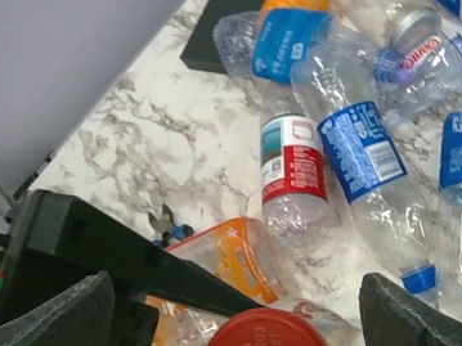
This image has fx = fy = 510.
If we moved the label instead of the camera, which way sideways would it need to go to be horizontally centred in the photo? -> left
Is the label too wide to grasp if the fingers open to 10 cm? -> No.
